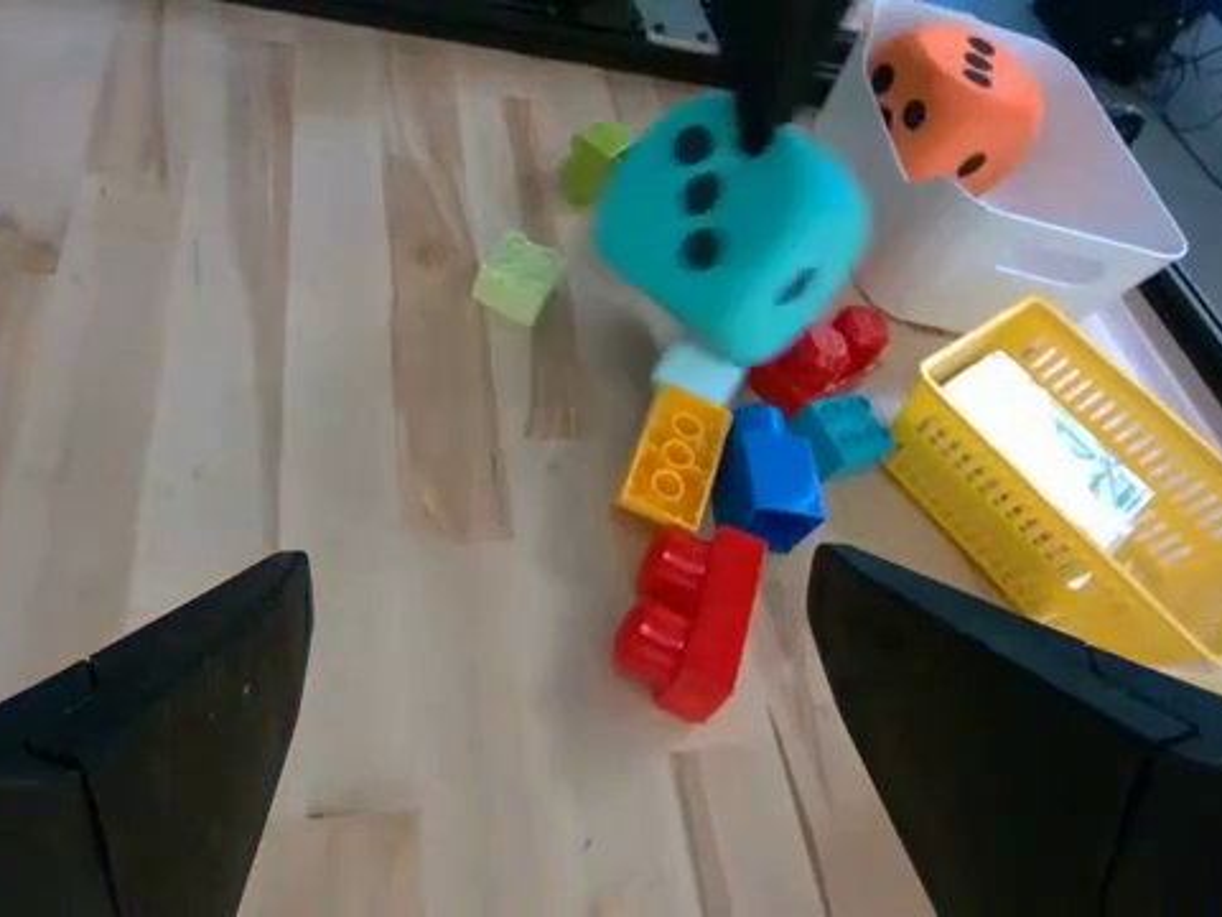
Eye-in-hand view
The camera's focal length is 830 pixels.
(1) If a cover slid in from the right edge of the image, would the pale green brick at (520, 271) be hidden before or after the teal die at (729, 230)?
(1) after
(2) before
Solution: (1) after
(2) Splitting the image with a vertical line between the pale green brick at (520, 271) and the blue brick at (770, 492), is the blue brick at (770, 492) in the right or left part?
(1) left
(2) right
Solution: (2) right
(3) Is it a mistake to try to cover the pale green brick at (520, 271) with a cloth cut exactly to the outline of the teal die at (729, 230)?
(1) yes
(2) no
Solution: (2) no
